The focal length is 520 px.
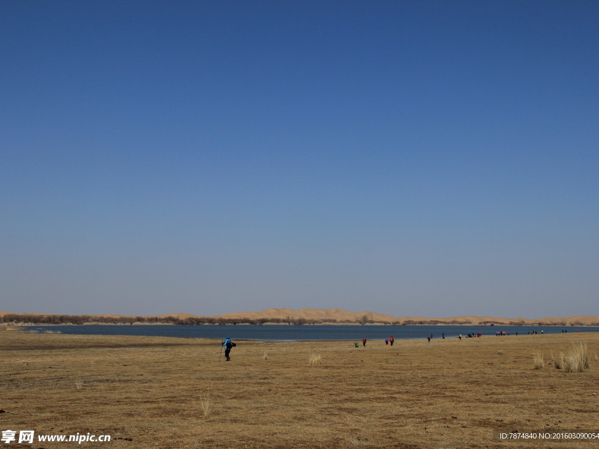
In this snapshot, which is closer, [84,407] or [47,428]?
[47,428]

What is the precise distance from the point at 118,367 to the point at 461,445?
21.5 meters

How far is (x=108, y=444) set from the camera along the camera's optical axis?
9710mm

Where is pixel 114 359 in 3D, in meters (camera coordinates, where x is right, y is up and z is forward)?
(-11.94, -8.71, 33.46)

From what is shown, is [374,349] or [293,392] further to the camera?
[374,349]

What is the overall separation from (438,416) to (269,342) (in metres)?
57.5

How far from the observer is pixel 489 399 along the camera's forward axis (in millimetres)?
14398

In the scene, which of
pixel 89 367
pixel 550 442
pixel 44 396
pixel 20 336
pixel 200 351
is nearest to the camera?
pixel 550 442

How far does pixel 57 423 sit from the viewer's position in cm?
1165

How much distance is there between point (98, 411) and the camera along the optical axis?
43.2ft

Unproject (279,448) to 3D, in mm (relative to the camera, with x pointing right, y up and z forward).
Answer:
(-365, -4030, 9295)

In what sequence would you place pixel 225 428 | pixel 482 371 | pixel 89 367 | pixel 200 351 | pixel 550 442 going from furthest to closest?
1. pixel 200 351
2. pixel 89 367
3. pixel 482 371
4. pixel 225 428
5. pixel 550 442

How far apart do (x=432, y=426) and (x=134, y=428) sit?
250 inches

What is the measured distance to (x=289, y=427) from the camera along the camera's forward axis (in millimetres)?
11144

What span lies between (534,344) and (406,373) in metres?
27.2

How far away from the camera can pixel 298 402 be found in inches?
577

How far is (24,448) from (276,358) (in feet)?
78.7

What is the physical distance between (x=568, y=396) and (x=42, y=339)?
6712 cm

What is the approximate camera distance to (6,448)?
9364 millimetres

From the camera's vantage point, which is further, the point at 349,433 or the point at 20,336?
the point at 20,336

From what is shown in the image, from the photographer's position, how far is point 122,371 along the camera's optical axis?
24662 millimetres

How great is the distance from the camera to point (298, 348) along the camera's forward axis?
48.6m

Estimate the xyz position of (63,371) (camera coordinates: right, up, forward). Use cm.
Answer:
(-1129, -703, 2488)
